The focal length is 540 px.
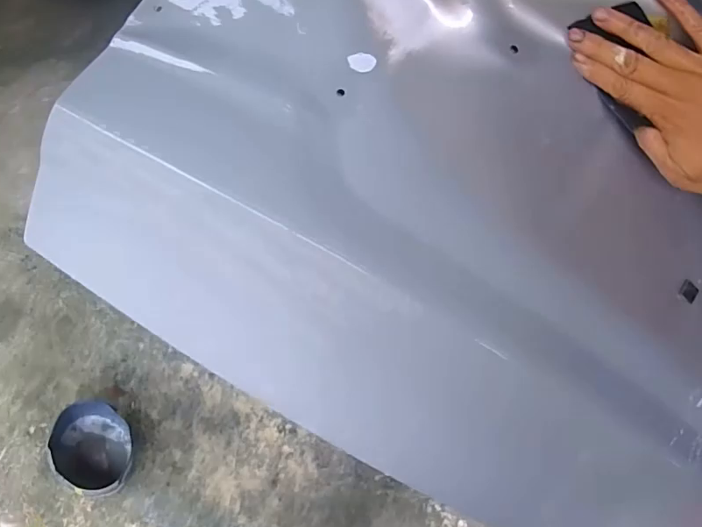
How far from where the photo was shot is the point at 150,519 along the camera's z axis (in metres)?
1.29

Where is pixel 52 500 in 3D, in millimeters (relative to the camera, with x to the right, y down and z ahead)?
(-834, 599, 1216)

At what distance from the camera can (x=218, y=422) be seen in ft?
4.90

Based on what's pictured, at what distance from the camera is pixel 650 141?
333 mm

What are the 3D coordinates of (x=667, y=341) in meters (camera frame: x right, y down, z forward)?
(0.250, 0.051, 0.376)

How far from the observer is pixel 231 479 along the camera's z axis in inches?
56.09

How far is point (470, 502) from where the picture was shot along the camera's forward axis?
41.8cm

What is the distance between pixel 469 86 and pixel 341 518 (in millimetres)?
1389

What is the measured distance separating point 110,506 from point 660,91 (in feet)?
4.89

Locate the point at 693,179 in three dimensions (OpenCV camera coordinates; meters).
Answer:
(0.227, -0.069, 0.312)

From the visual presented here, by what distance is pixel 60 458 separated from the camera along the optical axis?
45.11 inches

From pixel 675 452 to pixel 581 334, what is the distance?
0.480 feet

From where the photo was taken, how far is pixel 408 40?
0.39 m

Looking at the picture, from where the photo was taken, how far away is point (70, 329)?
1494 mm

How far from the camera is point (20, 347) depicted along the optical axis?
1397 mm
